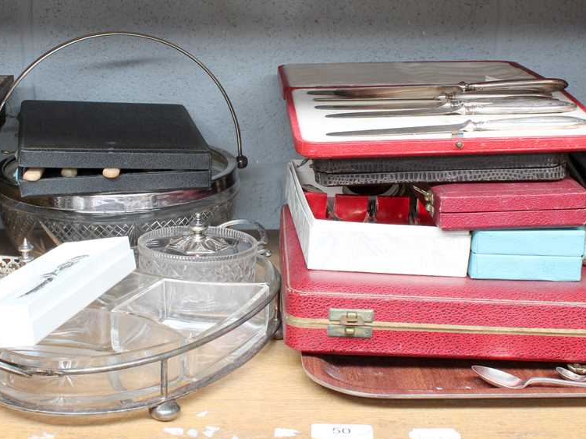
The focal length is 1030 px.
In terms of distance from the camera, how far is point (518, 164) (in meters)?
0.96

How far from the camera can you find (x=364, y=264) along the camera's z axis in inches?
37.9

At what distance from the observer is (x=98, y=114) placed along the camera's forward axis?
3.94 ft

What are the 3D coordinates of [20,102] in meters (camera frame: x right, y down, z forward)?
(-0.36, -0.15, 1.34)

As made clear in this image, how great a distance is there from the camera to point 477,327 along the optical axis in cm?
91

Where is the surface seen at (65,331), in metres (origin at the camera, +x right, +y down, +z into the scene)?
(-0.21, 0.10, 0.93)

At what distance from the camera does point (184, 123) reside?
120 centimetres

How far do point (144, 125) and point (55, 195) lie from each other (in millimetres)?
159

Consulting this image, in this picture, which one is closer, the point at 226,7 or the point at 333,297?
the point at 333,297

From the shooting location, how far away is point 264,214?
4.65ft

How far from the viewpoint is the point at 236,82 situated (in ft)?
4.42

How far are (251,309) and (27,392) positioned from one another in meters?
0.21

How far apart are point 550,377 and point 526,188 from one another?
0.17 meters

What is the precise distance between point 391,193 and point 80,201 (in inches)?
13.3

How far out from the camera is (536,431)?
2.84ft

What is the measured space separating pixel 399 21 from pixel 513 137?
1.47 feet

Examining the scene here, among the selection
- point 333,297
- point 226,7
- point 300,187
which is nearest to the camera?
point 333,297

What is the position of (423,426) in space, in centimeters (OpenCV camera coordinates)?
(11, 17, 87)

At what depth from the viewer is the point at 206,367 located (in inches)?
36.4

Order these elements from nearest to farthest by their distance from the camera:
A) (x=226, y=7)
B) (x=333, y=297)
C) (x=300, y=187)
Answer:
(x=333, y=297) < (x=300, y=187) < (x=226, y=7)

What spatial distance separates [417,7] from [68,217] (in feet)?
1.79
